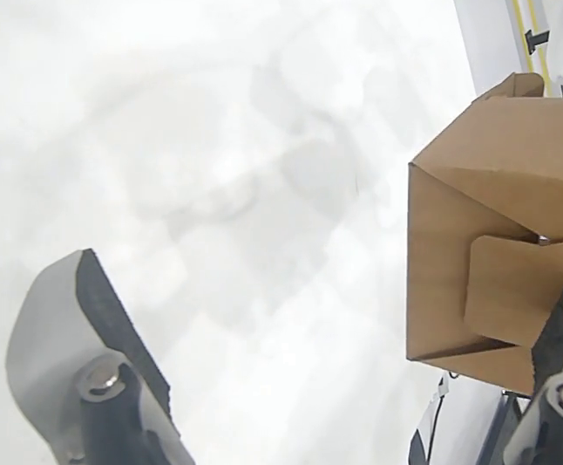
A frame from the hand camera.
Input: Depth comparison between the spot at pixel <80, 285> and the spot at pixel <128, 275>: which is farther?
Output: spot at pixel <128, 275>
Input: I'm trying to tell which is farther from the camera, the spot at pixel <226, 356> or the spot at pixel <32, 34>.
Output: spot at pixel <226, 356>
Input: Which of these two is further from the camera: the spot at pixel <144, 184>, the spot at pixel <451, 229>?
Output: spot at pixel <144, 184>
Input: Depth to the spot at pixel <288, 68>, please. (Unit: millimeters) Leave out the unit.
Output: 354
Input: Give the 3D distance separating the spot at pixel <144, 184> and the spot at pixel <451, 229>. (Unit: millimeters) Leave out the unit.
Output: 201
